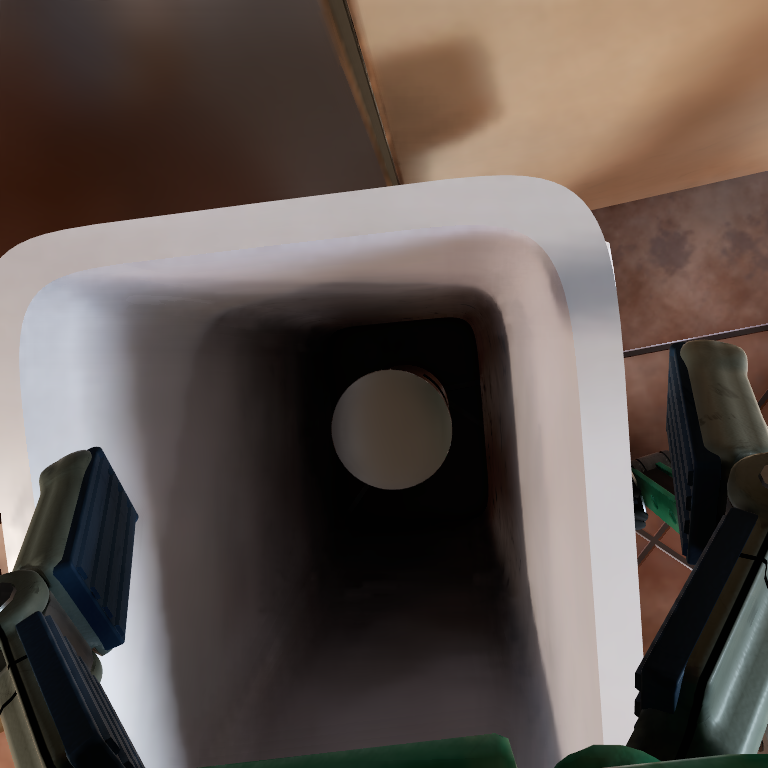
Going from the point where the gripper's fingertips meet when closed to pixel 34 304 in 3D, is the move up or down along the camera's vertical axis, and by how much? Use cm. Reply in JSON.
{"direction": "up", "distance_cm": 4.6}

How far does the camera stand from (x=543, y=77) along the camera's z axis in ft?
0.851

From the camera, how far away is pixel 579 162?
1.358ft

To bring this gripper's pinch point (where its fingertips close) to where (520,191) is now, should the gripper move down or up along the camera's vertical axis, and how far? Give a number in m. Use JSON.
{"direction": "up", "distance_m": 0.084}

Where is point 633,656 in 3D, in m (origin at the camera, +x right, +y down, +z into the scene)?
(0.097, 0.105, 0.210)

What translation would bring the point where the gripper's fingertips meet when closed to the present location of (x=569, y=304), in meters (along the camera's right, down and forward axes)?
(0.070, -0.042, 0.077)

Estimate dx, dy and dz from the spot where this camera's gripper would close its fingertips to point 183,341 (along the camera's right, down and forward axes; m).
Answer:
(-0.135, -0.041, 0.243)

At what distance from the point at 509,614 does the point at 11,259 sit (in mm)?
460

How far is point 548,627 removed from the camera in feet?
1.084

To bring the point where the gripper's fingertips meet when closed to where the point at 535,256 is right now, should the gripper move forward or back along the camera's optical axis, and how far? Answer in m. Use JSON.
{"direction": "forward", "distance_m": 0.093}

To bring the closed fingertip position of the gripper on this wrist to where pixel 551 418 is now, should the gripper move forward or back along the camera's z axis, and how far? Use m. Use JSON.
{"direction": "forward", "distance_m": 0.138}

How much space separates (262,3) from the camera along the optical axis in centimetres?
19.6

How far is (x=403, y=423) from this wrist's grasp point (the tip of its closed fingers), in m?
0.453

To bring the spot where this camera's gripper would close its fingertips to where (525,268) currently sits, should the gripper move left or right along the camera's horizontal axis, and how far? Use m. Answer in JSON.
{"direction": "right", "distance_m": 0.065}

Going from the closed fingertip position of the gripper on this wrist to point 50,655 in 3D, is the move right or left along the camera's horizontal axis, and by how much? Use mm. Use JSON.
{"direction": "left", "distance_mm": 45}

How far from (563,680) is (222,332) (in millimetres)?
328

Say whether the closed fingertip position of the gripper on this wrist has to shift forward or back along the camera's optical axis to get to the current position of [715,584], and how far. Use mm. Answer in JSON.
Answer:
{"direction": "back", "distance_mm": 62}

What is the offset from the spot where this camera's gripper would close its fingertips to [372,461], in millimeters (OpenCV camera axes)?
(-12, 71, 458)

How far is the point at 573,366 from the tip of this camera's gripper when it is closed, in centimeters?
11.3

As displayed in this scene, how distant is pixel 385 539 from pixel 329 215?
60.3 cm
